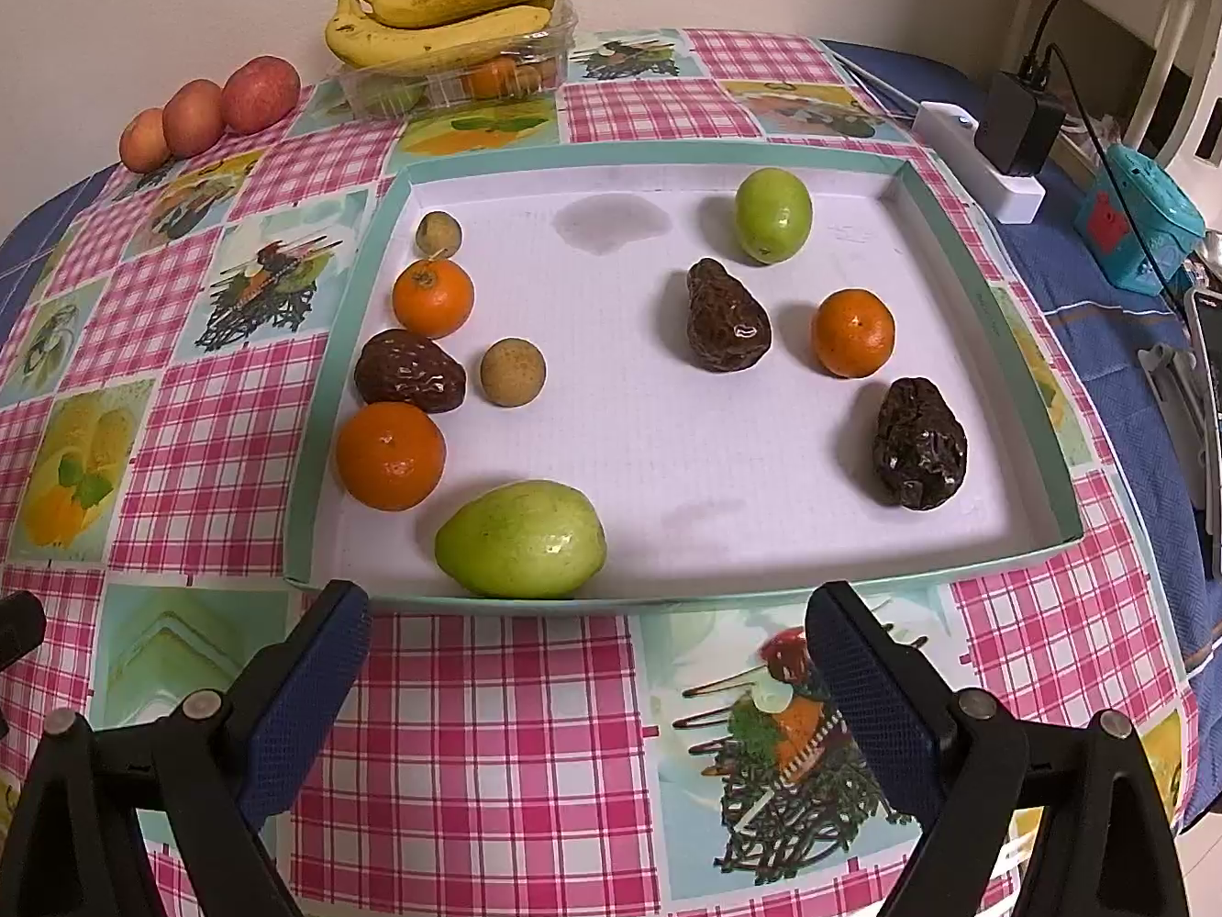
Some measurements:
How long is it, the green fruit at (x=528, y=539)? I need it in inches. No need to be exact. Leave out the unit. 2
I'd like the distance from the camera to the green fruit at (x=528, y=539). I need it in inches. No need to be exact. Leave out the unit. 6
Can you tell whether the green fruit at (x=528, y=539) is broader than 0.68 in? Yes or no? yes
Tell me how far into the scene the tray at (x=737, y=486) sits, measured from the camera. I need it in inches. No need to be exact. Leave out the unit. 8
